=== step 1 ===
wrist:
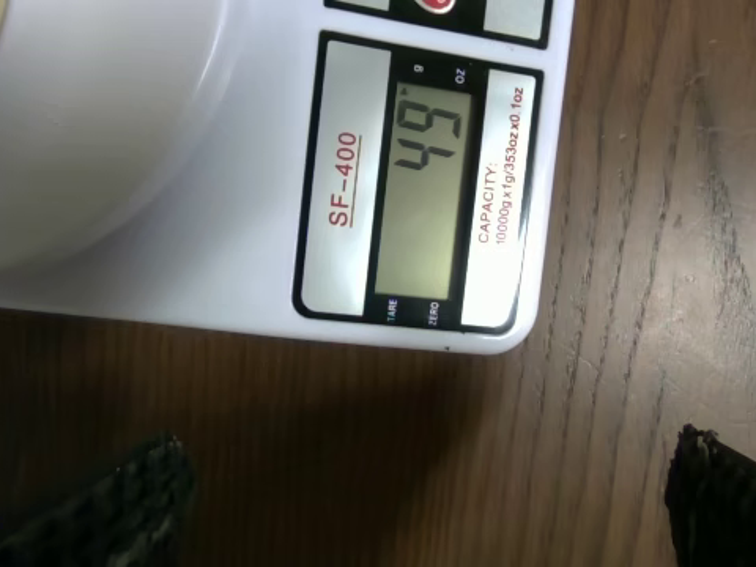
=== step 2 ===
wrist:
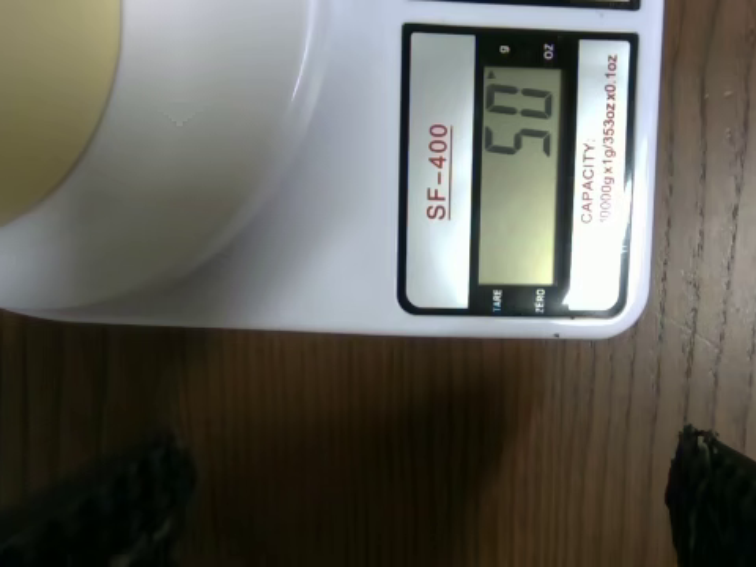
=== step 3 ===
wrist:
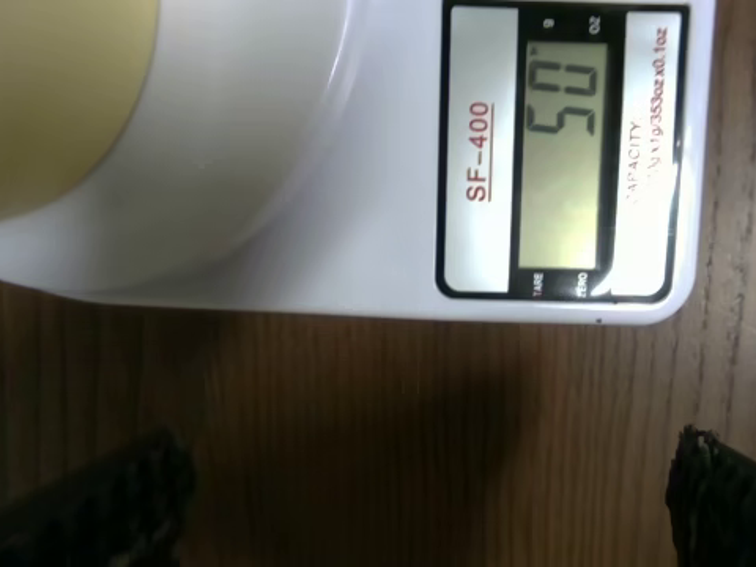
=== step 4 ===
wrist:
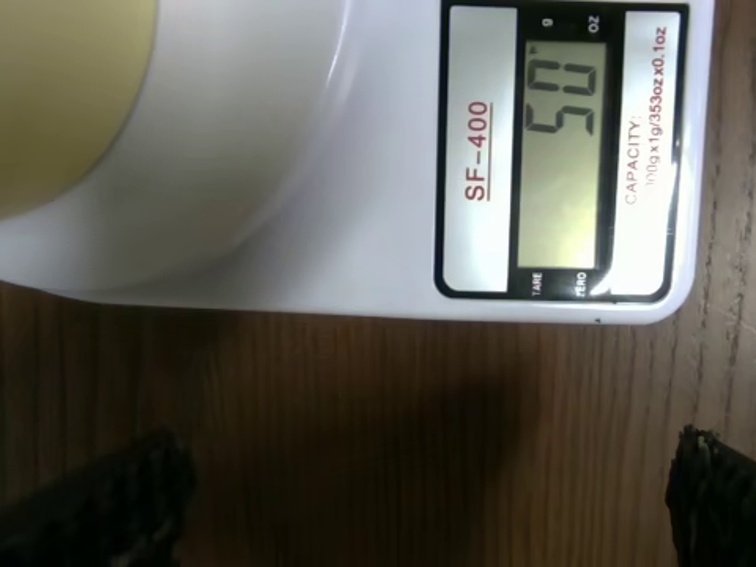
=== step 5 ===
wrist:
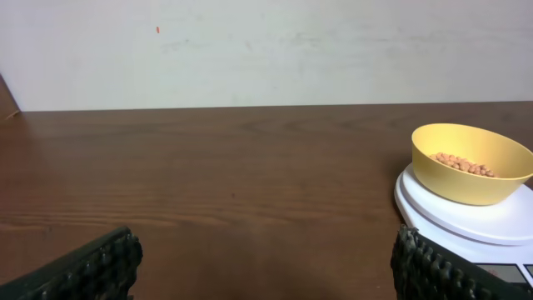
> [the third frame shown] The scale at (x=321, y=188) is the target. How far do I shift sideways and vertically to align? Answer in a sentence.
Centering the claw on the scale at (x=321, y=188) means moving it 2.6 cm to the left and 4.0 cm up.
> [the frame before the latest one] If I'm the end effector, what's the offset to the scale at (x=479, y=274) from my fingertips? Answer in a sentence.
The gripper-frame move from the fingertips to the scale at (x=479, y=274) is 1.1 cm to the right, 2.1 cm up and 3.9 cm forward.
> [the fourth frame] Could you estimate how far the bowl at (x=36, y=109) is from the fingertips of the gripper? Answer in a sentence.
The bowl at (x=36, y=109) lies roughly 8.9 cm from the fingertips.
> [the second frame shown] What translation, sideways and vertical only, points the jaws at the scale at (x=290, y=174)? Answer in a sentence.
Before approaching the scale at (x=290, y=174), the arm must first move 3.3 cm to the left and 4.2 cm up.
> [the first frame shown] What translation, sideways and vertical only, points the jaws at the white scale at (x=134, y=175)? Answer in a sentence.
In the wrist camera view, aligning the jaws with the white scale at (x=134, y=175) takes a move of 6.3 cm to the left and 4.6 cm up.
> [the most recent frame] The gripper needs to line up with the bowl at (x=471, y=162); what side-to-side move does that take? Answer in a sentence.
Taken left-right from the claw, the bowl at (x=471, y=162) is located 25.3 cm to the right.
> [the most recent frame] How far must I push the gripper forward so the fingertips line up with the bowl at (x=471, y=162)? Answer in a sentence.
Counting only the direction the gripper points, the bowl at (x=471, y=162) is ahead of the jaw tips by 22.2 cm.
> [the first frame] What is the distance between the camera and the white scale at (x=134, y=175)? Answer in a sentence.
In camera coordinates, the white scale at (x=134, y=175) has a depth of 10.8 cm.
